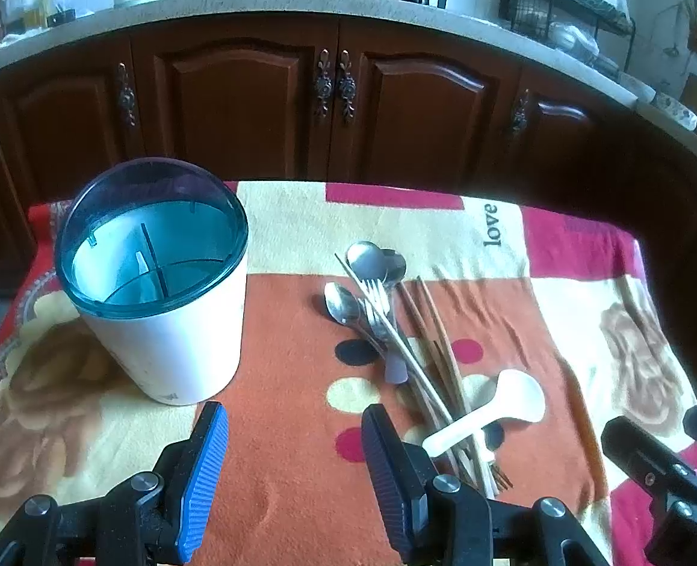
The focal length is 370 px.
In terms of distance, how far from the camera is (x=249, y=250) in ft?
1.180

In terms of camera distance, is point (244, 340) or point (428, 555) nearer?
point (428, 555)

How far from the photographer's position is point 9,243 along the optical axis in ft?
2.385

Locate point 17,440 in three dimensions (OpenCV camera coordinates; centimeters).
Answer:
(-25.7, 11.8, 18.4)

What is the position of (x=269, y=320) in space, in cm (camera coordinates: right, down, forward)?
(-6.8, 3.2, 31.6)

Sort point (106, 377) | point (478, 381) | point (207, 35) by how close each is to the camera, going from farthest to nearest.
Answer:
point (207, 35)
point (478, 381)
point (106, 377)

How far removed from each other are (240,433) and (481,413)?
0.174 m

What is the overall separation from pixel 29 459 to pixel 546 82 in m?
1.050

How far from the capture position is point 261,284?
0.344m

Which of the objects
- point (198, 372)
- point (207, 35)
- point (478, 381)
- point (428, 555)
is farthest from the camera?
point (207, 35)

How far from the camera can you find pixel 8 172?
0.601 meters

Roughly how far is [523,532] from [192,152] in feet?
2.680

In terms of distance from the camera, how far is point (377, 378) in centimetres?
28.8

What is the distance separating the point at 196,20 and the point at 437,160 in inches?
23.01

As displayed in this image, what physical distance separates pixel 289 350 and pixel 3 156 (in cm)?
90.3

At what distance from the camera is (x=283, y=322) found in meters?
0.317

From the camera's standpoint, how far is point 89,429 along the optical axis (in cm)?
20.9

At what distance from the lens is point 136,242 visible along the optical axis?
234 mm

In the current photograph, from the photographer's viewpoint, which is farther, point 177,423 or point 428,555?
point 177,423

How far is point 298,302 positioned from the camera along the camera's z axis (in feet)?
1.100

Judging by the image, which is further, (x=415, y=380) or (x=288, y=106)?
(x=288, y=106)

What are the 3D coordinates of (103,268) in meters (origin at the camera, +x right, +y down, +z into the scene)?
(-0.164, -0.014, 0.212)

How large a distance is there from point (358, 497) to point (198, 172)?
0.241 m
